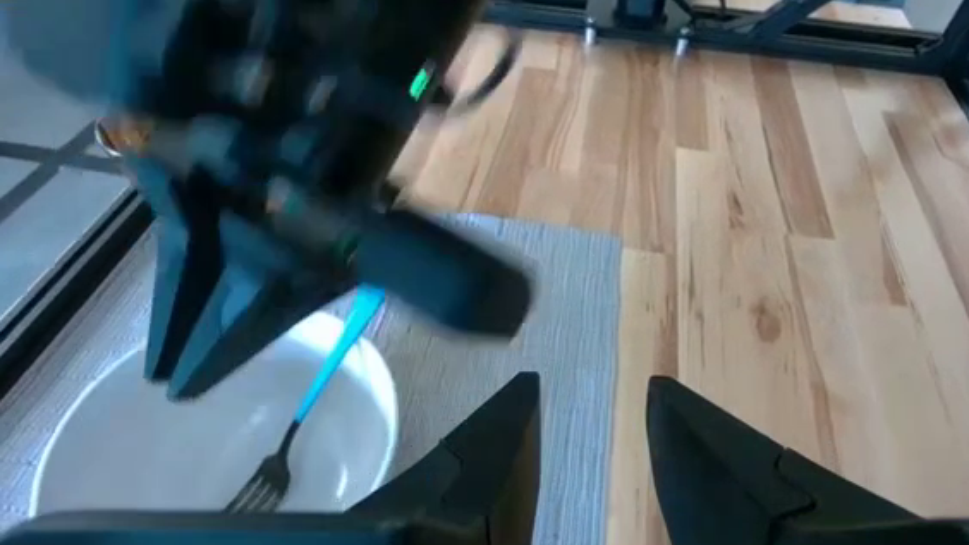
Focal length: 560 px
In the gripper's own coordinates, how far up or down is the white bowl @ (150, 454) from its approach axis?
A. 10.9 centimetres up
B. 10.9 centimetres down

B.

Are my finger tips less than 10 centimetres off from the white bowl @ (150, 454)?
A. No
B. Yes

A.

